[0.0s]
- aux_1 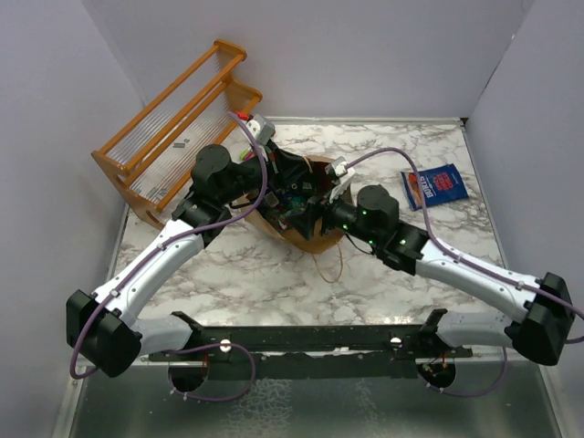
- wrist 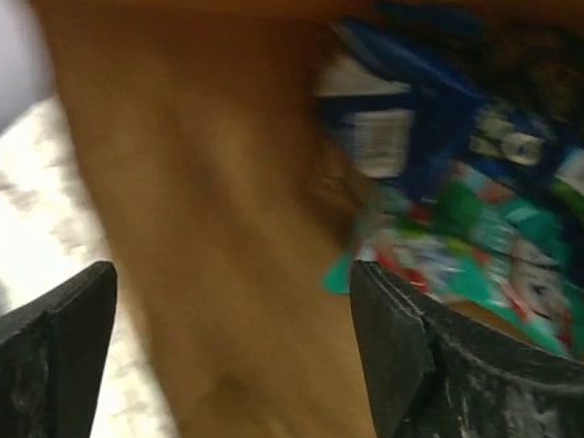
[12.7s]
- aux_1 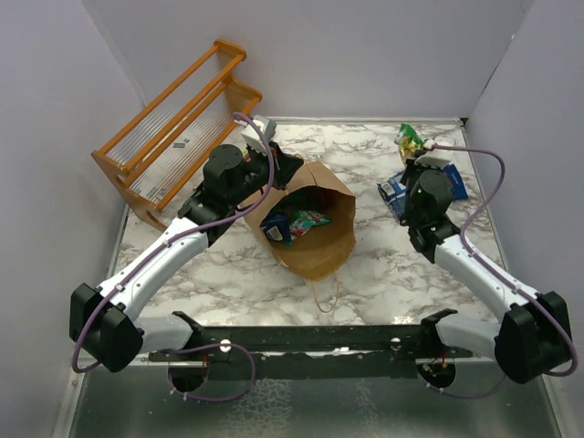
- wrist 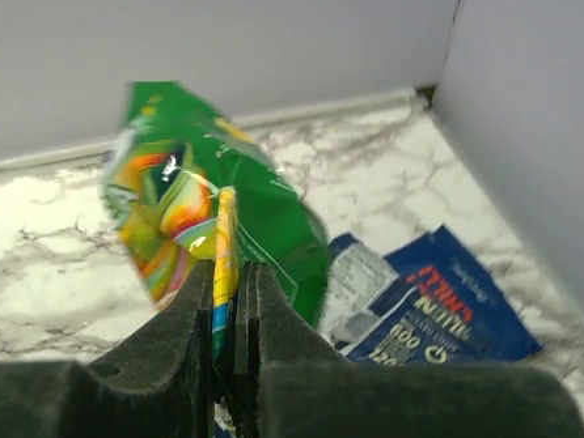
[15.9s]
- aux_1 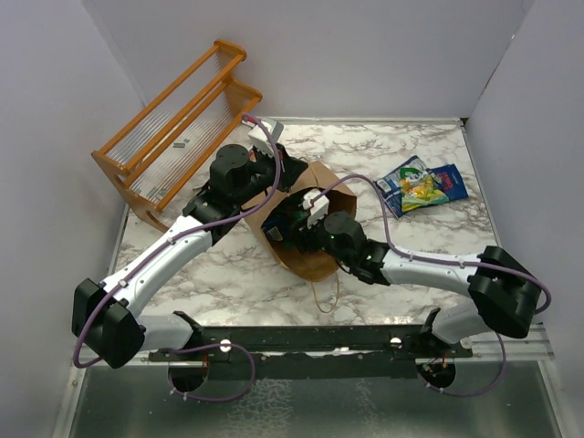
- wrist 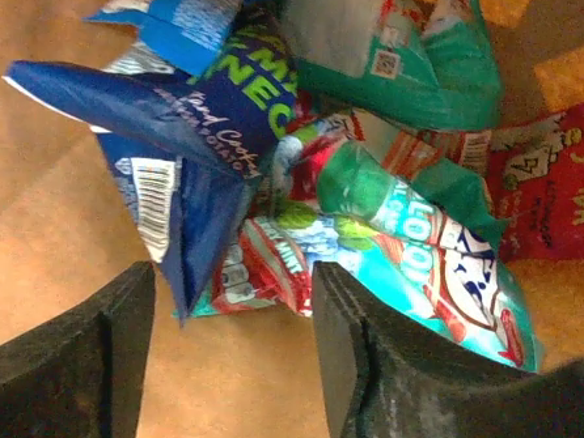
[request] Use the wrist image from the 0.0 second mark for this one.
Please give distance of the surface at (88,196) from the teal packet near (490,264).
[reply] approx 22.1 centimetres
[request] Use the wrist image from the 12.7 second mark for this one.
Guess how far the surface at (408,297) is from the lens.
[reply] The camera is 41.8 centimetres from the surface at (408,297).
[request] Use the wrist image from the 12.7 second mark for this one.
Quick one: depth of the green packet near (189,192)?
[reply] The camera is 15.8 centimetres from the green packet near (189,192).
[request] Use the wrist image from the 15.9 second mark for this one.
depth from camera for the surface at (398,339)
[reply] It's about 8.9 centimetres away.
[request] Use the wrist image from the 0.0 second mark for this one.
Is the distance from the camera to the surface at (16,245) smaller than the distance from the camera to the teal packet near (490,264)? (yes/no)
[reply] No.
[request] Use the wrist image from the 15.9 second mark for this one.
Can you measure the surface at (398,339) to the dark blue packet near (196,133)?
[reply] Approximately 9.7 centimetres.
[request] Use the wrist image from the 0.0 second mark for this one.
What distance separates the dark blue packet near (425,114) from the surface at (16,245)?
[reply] 43.2 centimetres or so.
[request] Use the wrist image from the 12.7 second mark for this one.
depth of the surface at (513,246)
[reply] 49.4 centimetres or so.
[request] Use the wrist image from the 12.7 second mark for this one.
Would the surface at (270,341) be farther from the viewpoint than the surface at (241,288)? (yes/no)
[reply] No.
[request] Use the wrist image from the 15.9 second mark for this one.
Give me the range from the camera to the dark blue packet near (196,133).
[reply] 15.9 centimetres or so.
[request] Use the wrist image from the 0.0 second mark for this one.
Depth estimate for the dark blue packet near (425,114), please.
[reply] The camera is 28.1 centimetres from the dark blue packet near (425,114).
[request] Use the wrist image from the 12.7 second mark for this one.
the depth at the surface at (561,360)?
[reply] 42.2 centimetres.
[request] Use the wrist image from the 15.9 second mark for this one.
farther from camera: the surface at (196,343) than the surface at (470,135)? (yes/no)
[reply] No.
